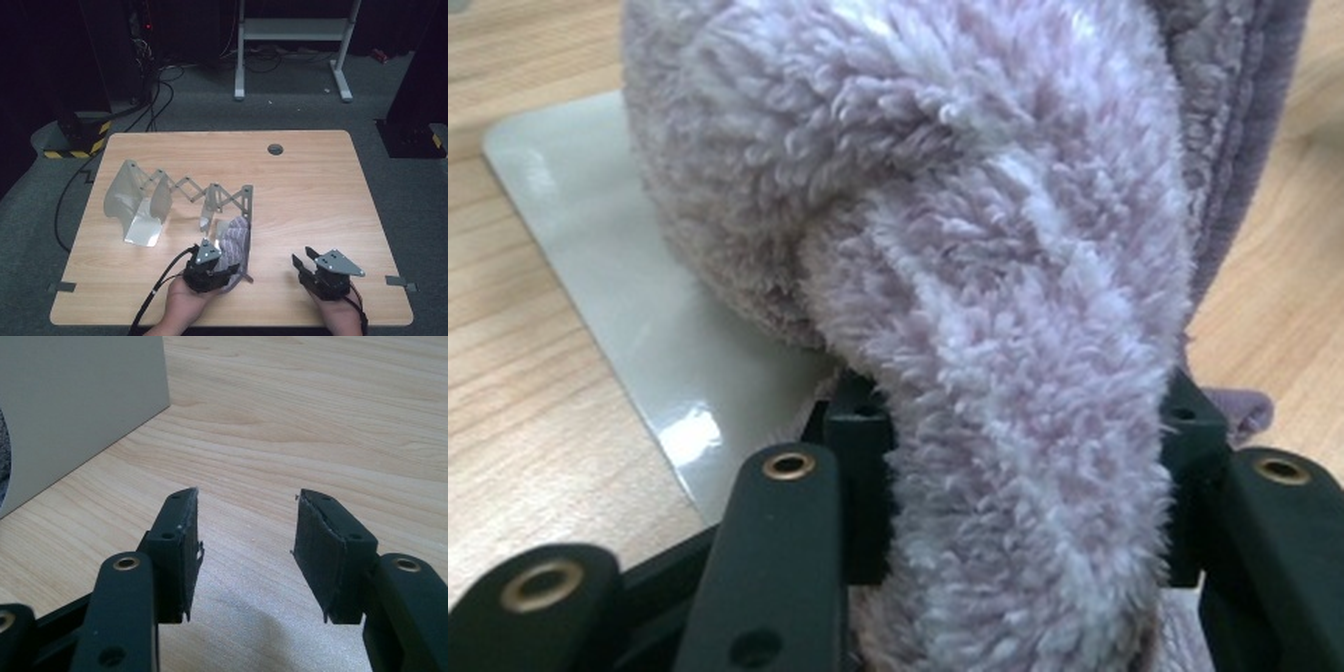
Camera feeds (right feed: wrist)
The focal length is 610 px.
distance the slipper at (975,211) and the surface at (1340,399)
11.8 centimeters
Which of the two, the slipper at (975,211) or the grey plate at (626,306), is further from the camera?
the grey plate
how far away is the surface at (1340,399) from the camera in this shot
13.4 centimeters
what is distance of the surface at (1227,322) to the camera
14.2 centimeters
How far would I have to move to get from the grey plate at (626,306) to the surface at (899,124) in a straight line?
8.1 centimeters
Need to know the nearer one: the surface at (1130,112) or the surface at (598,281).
the surface at (1130,112)
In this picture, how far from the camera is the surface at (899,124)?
6.8 centimeters
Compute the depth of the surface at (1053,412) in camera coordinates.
6.8 centimeters
